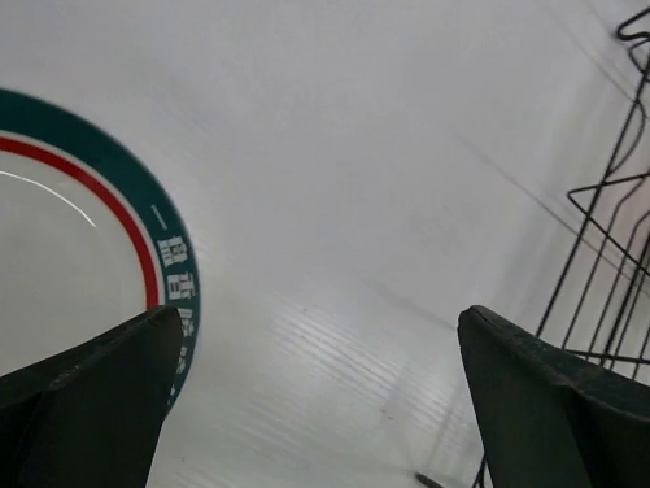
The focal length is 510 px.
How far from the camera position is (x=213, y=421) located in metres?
0.272

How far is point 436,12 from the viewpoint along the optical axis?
1.141 ft

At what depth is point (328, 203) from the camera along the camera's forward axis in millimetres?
306

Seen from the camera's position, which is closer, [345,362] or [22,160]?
[22,160]

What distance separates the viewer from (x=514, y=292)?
1.162ft

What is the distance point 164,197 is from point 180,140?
38 millimetres

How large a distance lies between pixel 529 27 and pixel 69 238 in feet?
1.137

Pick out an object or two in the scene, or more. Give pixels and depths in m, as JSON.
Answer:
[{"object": "rack", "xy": [648, 203], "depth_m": 0.418}]

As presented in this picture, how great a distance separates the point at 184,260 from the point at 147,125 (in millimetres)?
75

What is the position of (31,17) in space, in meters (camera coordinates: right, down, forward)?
(-0.143, -0.111, 0.254)

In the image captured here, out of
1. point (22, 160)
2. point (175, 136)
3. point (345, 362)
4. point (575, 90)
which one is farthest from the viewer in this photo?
point (575, 90)

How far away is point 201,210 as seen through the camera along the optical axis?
0.277 m

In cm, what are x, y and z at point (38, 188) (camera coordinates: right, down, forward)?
(-13.7, -2.6, 24.6)

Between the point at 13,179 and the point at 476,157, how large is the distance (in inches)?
10.86

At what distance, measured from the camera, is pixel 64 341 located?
0.245 meters

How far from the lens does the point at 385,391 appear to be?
31.1cm

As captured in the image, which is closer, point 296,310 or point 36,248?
point 36,248

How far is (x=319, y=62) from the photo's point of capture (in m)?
0.311
